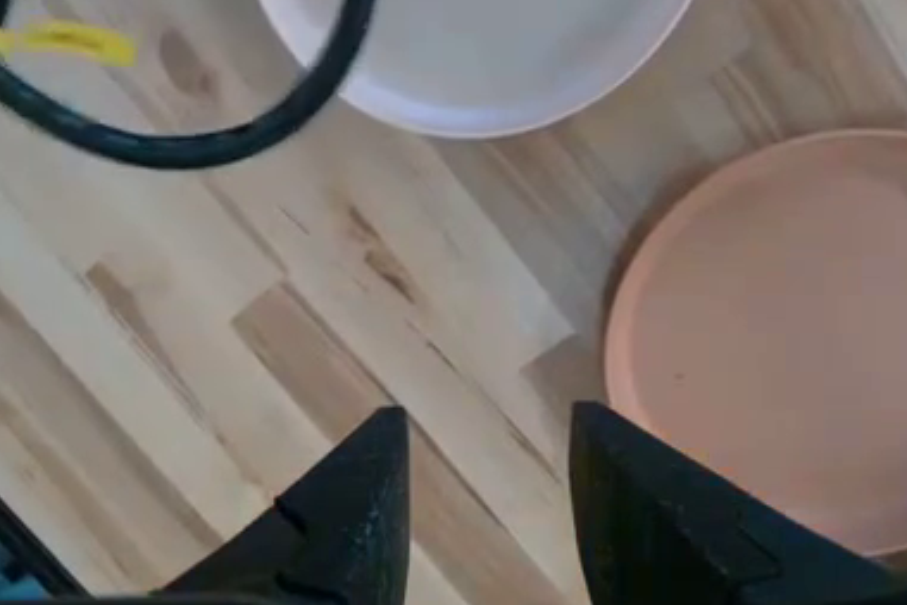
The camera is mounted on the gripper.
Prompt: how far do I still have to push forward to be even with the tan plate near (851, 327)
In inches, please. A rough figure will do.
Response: 8

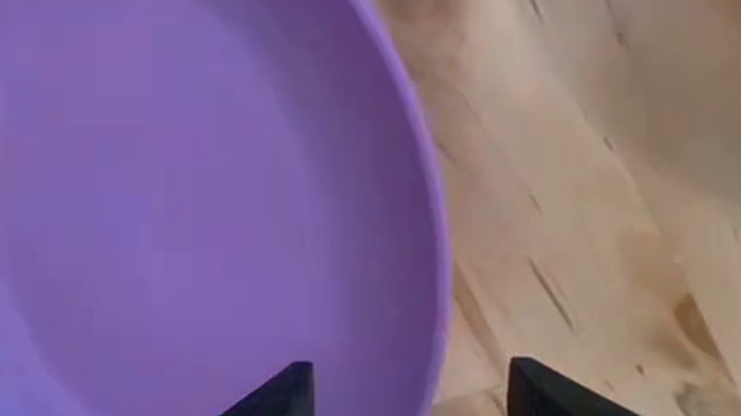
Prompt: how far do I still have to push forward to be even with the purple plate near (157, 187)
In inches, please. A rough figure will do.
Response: 3

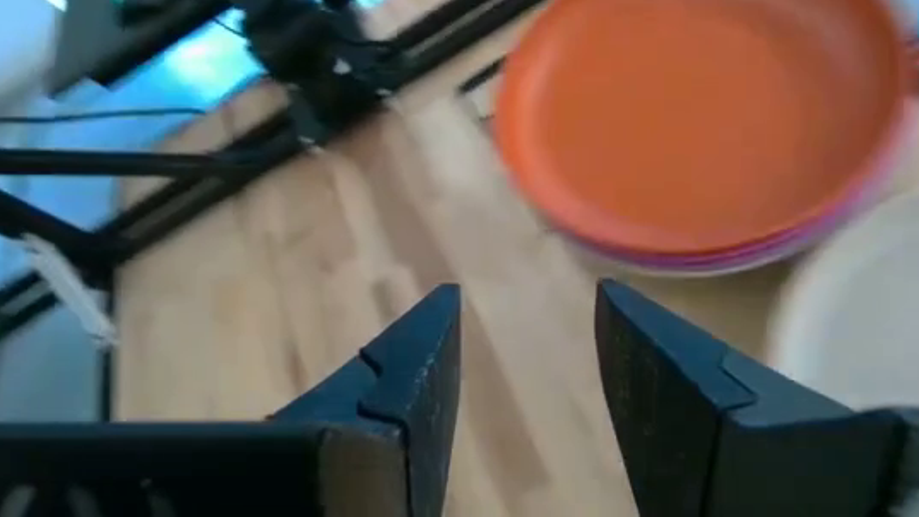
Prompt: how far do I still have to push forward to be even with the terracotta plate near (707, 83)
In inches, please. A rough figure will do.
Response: 8

